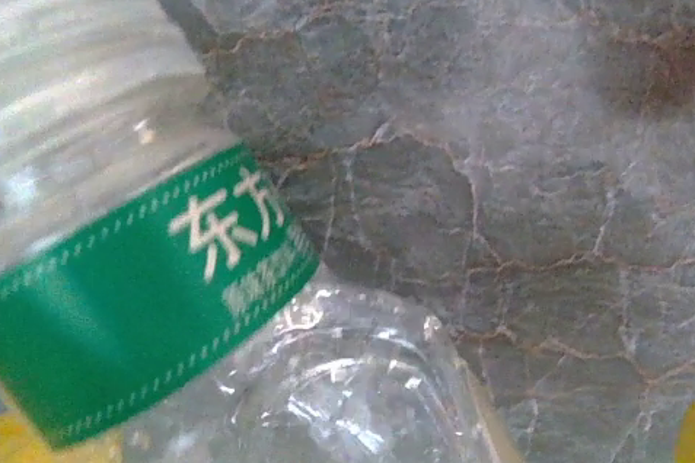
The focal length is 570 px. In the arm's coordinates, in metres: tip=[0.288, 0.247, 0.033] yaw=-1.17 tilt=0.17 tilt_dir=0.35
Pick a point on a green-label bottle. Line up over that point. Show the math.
Green-label bottle: at (127, 306)
Spot straight below the gripper: (396, 383)
Offset right in the picture: about -0.029 m
Offset up in the picture: about 0.033 m
Picture right, in the arm's axes = (cos(yaw), sin(yaw)) = (cos(-1.17), sin(-1.17)) = (0.390, -0.921)
Picture up, in the arm's axes = (-sin(yaw), cos(yaw)) = (0.921, 0.390)
Move = offset right * picture right + offset up * picture up = -0.029 * (0.390, -0.921) + 0.033 * (0.921, 0.390) = (0.019, 0.040) m
Target = tip + move = (0.288, 0.247) + (0.019, 0.040) = (0.307, 0.287) m
Distance to move = sqrt(0.019^2 + 0.040^2) = 0.044 m
Lined up to begin with (within 0.02 m)? 0.044 >= 0.02, so no
